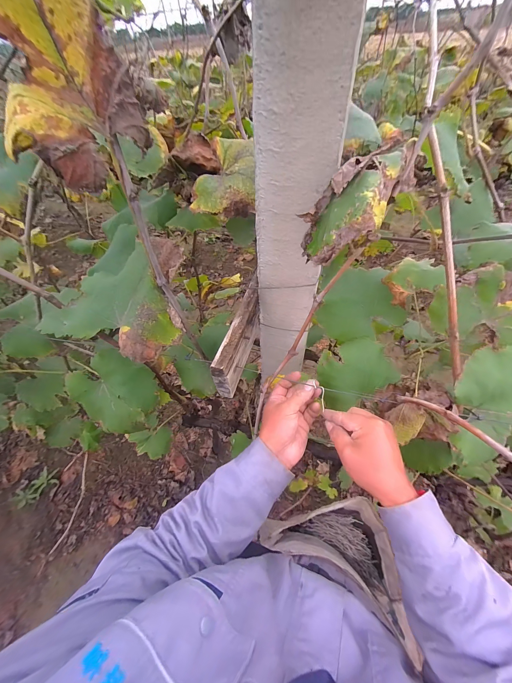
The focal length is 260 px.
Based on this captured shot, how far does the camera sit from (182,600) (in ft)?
0.747

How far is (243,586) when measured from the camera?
0.281 meters

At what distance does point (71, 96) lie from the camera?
22.5 cm

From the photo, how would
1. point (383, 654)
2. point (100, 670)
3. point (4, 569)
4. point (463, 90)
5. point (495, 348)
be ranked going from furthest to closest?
point (4, 569)
point (463, 90)
point (495, 348)
point (383, 654)
point (100, 670)

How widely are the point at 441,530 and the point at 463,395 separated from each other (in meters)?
0.170

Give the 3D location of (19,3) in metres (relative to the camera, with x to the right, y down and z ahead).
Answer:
(-0.176, -0.252, 0.192)

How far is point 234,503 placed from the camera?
350mm

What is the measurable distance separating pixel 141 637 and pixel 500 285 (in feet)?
1.877

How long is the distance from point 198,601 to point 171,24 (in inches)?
81.56

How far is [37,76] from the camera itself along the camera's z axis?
8.28 inches

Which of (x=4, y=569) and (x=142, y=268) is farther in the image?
(x=4, y=569)

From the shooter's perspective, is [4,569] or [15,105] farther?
[4,569]

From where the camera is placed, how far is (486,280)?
1.254 ft

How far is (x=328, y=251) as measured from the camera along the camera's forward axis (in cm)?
25.4

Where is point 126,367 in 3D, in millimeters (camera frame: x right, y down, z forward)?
(-241, 49, 481)

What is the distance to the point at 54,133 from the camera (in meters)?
0.209

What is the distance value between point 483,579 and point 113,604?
1.207ft

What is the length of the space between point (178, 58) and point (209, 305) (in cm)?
157.6

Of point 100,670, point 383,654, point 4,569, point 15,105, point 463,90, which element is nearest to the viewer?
point 100,670

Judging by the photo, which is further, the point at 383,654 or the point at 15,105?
the point at 383,654

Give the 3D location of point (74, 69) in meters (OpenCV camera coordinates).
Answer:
(-0.157, -0.235, 0.223)

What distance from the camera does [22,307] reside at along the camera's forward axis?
0.552 m

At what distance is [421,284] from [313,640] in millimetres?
496
